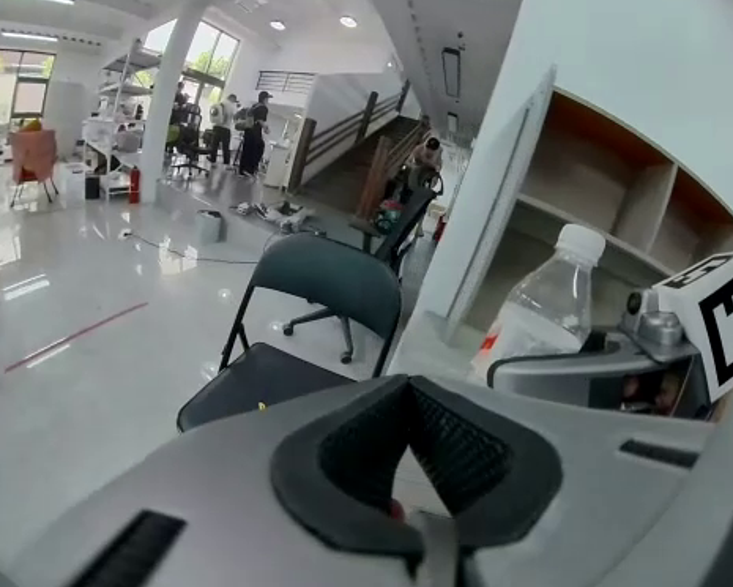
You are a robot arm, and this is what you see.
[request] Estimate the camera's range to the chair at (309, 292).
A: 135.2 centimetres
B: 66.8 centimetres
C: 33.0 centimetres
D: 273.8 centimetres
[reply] B
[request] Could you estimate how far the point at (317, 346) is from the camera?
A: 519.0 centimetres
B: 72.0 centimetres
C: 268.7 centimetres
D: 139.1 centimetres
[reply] D
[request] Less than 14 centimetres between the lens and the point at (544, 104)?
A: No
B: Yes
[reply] A
